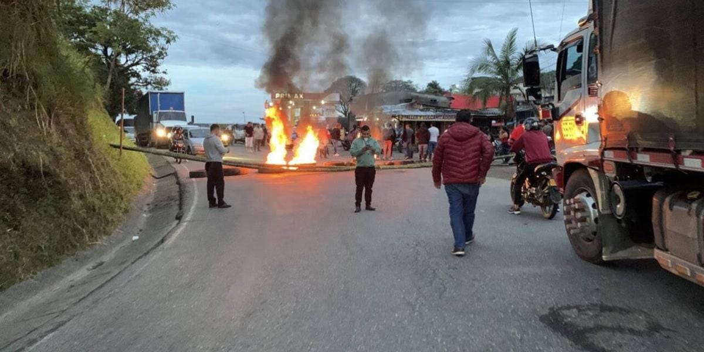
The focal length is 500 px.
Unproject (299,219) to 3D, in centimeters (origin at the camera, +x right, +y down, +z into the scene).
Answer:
(-86, 71, 816)

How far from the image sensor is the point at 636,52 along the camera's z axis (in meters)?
3.94

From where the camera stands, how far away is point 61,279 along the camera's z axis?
555 cm

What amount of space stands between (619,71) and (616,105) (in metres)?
0.29

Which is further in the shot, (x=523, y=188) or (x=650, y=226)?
(x=523, y=188)

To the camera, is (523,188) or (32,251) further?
(523,188)

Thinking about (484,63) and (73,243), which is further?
(484,63)

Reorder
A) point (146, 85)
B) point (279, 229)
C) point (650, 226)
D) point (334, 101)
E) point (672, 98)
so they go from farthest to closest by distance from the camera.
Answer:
point (146, 85) → point (334, 101) → point (279, 229) → point (650, 226) → point (672, 98)

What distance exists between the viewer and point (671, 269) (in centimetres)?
378

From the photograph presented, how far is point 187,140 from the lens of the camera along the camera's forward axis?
23562 mm

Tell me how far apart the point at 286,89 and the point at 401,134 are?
23.2ft

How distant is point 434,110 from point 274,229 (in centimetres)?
2660

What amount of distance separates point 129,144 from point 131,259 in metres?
9.33

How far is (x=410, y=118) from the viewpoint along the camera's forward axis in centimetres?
2947

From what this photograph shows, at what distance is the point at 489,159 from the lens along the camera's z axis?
5.67m

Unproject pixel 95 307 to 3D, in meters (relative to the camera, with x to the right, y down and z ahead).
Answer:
(-2.29, 1.18, 4.48)

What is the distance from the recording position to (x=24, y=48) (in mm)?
6996

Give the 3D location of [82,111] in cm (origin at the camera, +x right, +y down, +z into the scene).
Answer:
(-486, -116, 903)

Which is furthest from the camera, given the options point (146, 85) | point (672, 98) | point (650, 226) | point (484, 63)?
point (146, 85)

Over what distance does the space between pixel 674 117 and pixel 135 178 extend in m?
11.0

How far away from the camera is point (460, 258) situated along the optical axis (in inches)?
218

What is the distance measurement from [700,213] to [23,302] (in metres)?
5.77

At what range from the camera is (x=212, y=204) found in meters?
9.72
